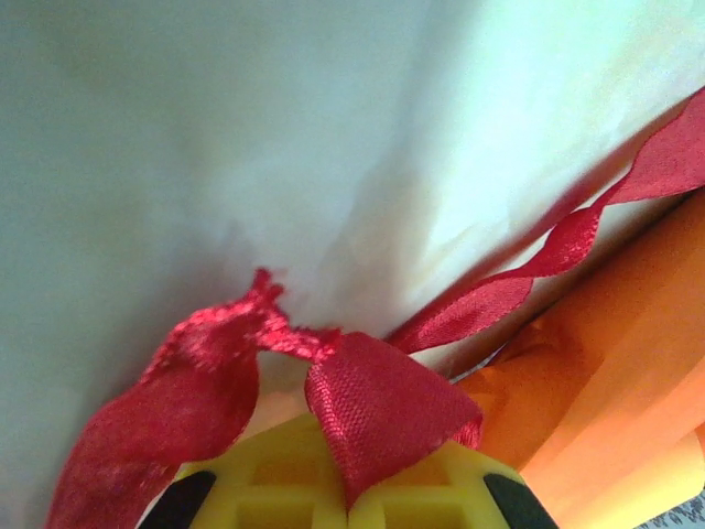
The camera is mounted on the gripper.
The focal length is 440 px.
how far is it the surface at 354,436 to the surface at 297,482
[cm] Answer: 1.3
How far does the camera sit from the surface at 297,482 in cm? Answer: 6.5
So how far away from us is the surface at 619,410 in this picture in cm? Answer: 11.9
Distance of the surface at 354,436 from the lens in cm? Answer: 6.0
Looking at this photo, what's the depth of the surface at 583,494 in cm? Answer: 12.6
How much distance lies between the surface at 333,434 and the surface at 619,410, point to point in cm? Answer: 9.8
Which is closest to the camera between the surface at 621,396 and the surface at 333,434? Answer: surface at 333,434
If I drew a straight line from the surface at 665,442 to the surface at 621,396, how long would it be in cm? Answer: 2.2
